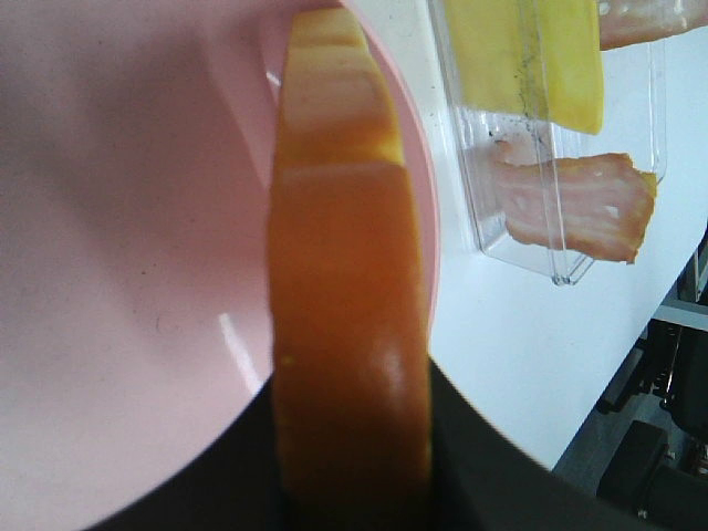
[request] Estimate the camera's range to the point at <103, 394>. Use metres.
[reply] That's 0.160 m.
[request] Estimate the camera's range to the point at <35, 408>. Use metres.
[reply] That's 0.148 m.
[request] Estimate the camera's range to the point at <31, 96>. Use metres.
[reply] That's 0.137 m.
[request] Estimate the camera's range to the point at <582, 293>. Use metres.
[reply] That's 0.405 m.
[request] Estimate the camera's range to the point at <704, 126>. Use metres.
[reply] That's 0.546 m.
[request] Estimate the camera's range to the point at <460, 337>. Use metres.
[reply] That's 0.301 m.
